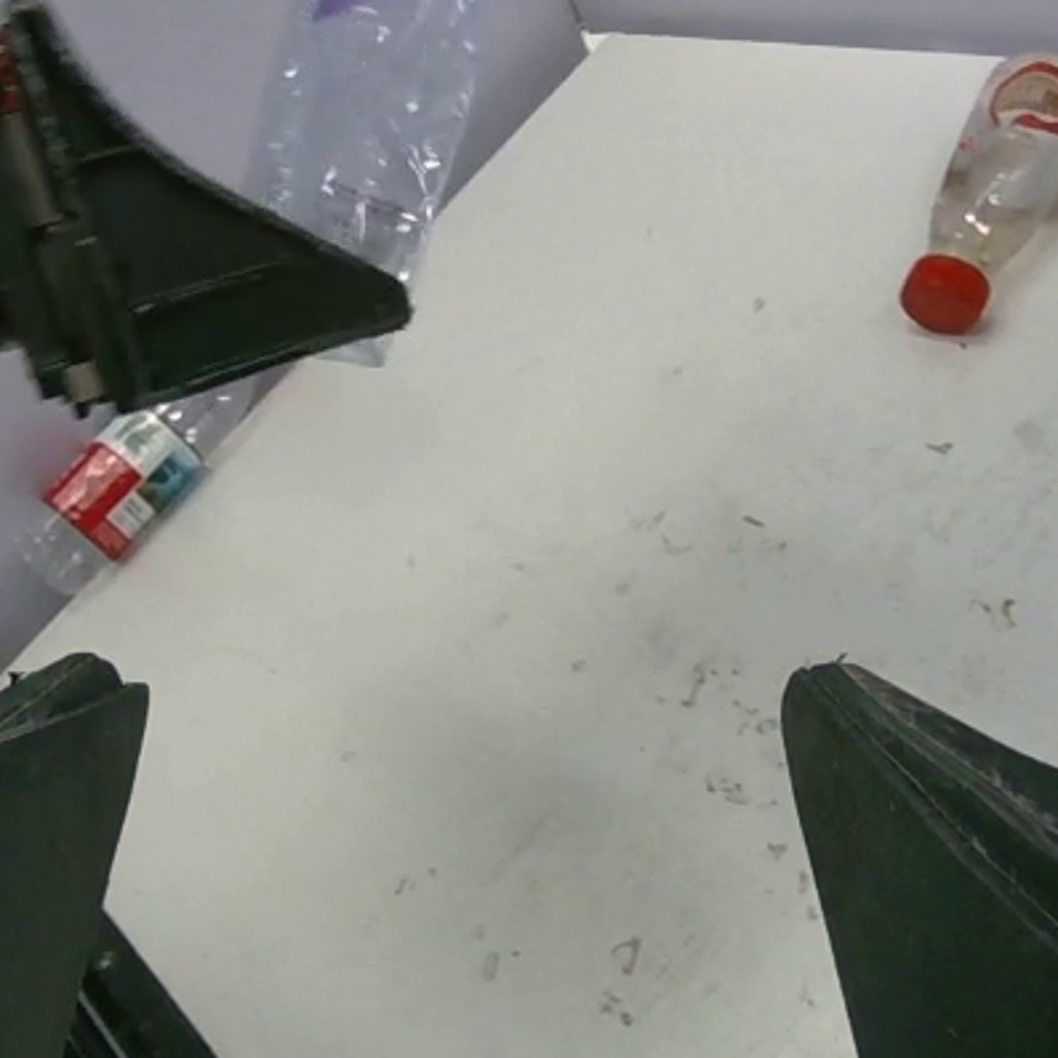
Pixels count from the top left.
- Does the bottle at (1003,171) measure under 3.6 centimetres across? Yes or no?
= no
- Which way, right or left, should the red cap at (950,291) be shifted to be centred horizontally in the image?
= left
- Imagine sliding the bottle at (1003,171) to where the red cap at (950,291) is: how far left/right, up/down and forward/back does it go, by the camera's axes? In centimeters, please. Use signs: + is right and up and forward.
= [-2.7, -5.9, -0.2]
